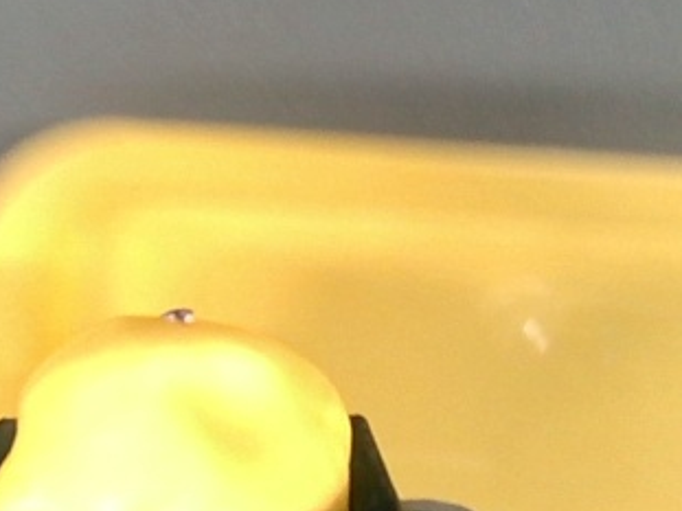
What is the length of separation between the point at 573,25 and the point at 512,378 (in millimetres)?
97

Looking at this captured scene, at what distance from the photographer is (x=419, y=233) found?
0.227m

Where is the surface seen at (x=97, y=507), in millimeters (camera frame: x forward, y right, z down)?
(113, -32, 33)

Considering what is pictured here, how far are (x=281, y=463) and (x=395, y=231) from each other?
109mm

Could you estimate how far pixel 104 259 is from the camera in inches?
8.33

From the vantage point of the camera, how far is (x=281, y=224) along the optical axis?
220 millimetres

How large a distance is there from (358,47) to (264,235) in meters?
0.054

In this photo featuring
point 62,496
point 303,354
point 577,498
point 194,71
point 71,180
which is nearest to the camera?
point 62,496

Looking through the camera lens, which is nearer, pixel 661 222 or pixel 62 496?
pixel 62 496

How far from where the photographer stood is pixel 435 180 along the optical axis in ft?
0.681

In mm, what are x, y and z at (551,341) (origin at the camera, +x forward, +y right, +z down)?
(247, 57, 23)

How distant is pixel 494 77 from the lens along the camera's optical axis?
0.222 metres

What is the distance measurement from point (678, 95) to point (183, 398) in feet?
0.550

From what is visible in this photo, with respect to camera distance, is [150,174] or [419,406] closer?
[150,174]

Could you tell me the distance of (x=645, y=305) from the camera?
0.815 feet

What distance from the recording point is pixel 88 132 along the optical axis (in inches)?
8.15

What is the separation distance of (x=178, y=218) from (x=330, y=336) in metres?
0.053

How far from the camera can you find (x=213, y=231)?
0.217 meters

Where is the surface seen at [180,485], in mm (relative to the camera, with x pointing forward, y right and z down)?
(117, -22, 31)

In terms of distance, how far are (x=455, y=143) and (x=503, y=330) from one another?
54mm

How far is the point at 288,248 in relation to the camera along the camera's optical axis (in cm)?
22.3

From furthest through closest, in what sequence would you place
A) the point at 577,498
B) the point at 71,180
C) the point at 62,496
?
the point at 577,498
the point at 71,180
the point at 62,496
